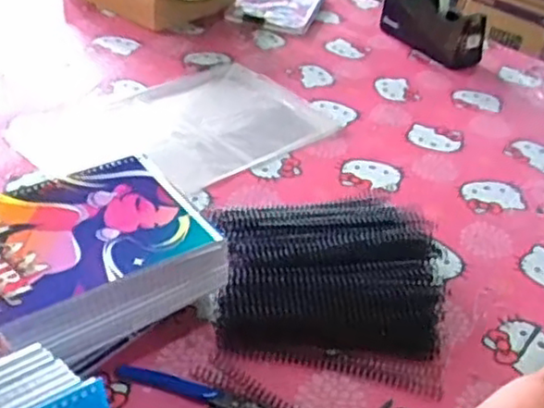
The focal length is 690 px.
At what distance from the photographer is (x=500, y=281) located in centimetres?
75.9

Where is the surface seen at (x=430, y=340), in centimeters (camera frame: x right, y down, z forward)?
(15.4, 13.3, 66.6)

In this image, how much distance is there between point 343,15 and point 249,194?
26.01 inches

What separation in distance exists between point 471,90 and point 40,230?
0.80 metres

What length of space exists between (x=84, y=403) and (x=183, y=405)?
0.17 metres

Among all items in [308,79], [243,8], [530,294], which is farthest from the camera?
[243,8]

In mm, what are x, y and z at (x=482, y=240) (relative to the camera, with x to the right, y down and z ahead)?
(250, 43, 815)

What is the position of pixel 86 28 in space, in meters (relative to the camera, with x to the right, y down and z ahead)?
(-0.326, -0.309, 1.216)

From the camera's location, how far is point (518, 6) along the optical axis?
198.1 centimetres

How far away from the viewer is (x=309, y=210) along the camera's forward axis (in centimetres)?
76.9

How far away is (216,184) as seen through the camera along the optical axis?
849mm

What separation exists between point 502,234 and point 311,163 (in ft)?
0.85

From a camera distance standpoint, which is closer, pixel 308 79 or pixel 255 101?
pixel 255 101

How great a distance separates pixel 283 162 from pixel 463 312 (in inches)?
12.46

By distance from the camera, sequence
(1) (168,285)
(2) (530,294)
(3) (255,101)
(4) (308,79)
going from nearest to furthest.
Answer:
(1) (168,285)
(2) (530,294)
(3) (255,101)
(4) (308,79)

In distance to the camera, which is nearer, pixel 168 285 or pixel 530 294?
pixel 168 285

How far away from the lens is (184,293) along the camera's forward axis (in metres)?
0.61

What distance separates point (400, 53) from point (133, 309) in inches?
33.00

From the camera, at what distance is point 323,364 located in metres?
0.64

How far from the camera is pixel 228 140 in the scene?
936 mm

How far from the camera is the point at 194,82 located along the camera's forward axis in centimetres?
104.4

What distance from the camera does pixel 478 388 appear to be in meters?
0.64

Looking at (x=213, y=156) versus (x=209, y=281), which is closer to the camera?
(x=209, y=281)
